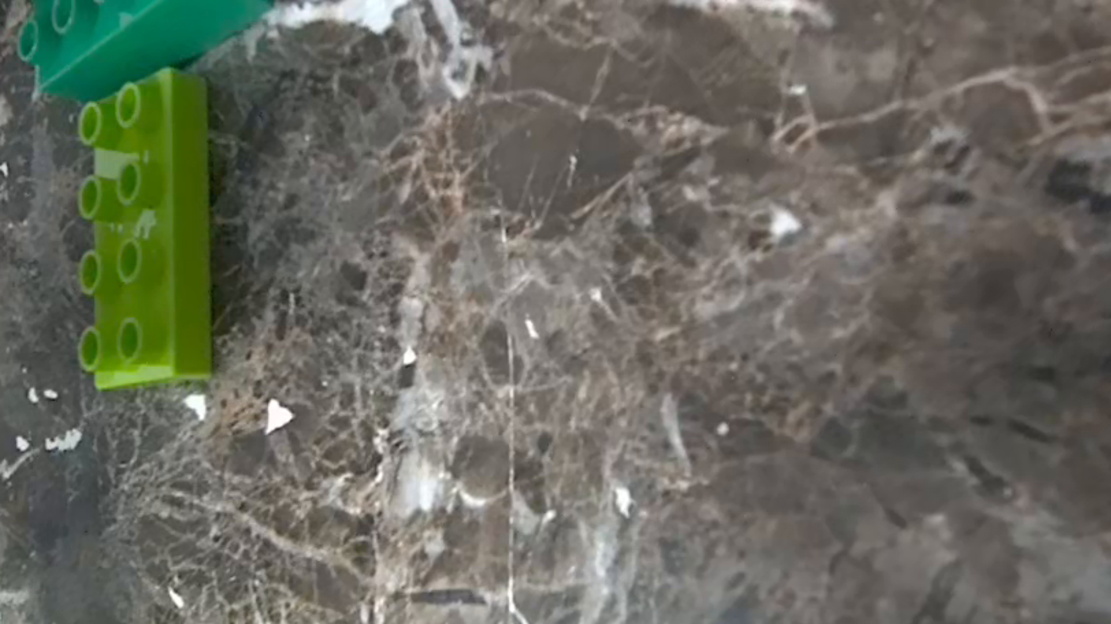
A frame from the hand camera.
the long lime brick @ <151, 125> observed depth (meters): 0.20
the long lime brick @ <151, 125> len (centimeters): 6
